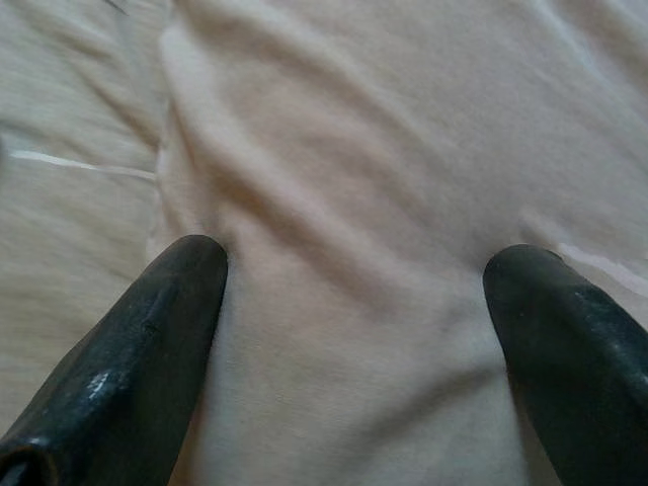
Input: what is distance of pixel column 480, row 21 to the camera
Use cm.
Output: Around 9.9 cm.
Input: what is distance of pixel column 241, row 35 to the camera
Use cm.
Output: Around 10.4 cm.
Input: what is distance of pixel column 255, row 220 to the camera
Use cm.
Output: Around 9.5 cm.
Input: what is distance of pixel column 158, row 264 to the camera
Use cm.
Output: Around 8.0 cm.
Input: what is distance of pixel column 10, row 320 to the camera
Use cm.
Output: Around 12.3 cm.
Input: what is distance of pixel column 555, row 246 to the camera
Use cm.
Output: Around 9.9 cm.
